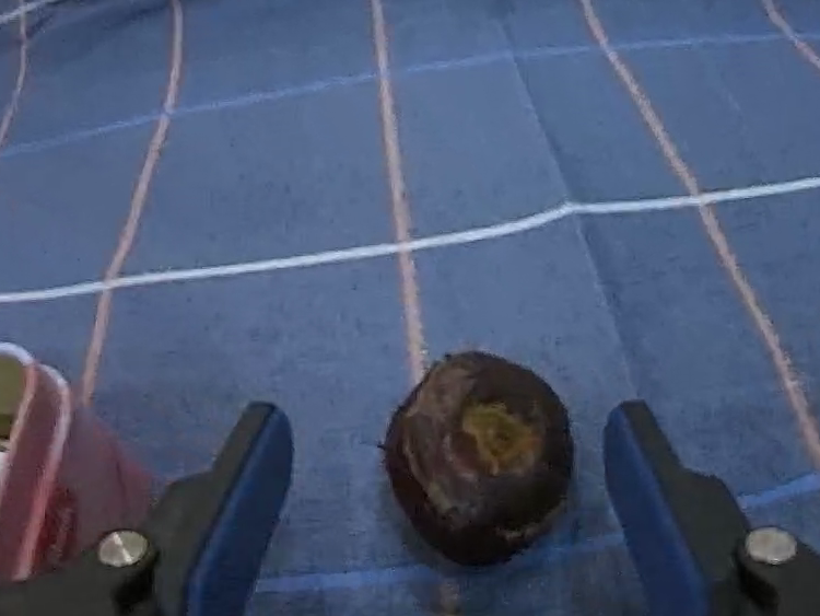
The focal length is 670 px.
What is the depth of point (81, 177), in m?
0.23
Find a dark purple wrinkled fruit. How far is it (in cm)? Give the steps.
Location: (479, 444)
Edges: (406, 397), (556, 519)
Span in pixels = sqrt((556 - 406)^2 + (519 - 397)^2) = 193 px
Actual span ≈ 3.7 cm
Distance from the camera = focal length * actual span / span in pixels = 670 * 3.7 / 193 = 12.8 cm
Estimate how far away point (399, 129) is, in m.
0.22
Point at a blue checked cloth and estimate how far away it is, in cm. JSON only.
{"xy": [619, 118], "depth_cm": 22.0}
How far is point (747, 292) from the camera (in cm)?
16.5
